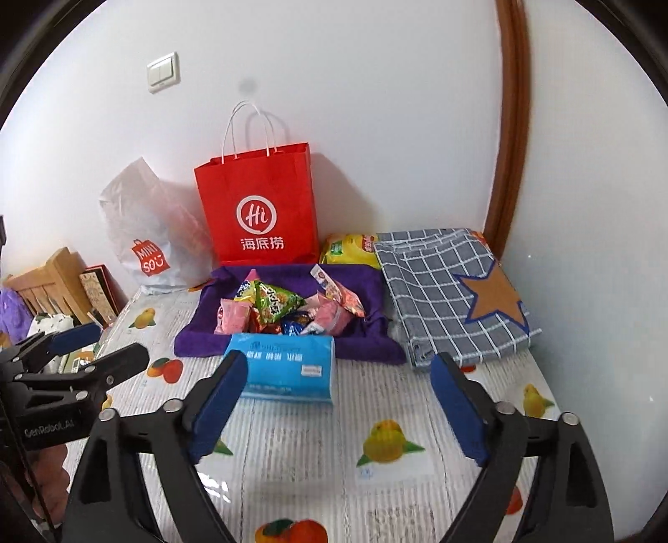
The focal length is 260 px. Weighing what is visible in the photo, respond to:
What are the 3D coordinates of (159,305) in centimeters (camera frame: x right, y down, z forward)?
(-42.2, 5.0, 49.7)

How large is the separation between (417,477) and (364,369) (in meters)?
0.182

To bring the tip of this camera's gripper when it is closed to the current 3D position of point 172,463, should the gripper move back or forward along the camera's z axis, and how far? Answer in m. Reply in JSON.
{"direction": "back", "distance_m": 0.084}

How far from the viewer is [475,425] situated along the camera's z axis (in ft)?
0.213

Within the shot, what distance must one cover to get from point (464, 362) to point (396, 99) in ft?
1.701

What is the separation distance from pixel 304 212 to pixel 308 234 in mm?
47

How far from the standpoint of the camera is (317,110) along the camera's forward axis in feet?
1.459

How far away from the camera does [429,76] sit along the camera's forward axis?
1.280 ft

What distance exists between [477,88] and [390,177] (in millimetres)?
322

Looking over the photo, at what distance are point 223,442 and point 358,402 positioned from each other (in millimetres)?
196

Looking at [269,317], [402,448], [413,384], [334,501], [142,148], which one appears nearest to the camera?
[334,501]

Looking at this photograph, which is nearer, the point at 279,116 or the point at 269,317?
the point at 269,317

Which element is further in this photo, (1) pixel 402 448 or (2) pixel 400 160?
(2) pixel 400 160

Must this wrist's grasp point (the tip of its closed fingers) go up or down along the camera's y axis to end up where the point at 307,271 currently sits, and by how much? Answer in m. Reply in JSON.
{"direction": "up", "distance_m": 0.062}

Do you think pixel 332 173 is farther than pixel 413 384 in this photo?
Yes

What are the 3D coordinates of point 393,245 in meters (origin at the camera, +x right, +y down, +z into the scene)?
(0.119, -0.084, 0.554)

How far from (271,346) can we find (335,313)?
0.362 ft

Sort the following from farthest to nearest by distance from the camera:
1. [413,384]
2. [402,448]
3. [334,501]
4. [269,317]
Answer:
[269,317]
[413,384]
[402,448]
[334,501]

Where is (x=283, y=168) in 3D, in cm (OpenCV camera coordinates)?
(-9.9, -20.4, 41.5)

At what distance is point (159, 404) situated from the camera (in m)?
0.304

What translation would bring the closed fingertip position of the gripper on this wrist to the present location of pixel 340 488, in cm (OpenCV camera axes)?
(0.1, 20.0, 9.9)

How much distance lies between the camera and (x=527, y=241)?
1.627 feet

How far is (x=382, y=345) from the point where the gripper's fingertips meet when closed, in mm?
256

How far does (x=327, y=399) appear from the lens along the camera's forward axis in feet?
1.016

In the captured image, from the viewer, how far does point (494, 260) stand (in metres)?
0.487

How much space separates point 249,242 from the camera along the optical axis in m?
0.514

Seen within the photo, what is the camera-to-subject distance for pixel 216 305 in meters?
0.470
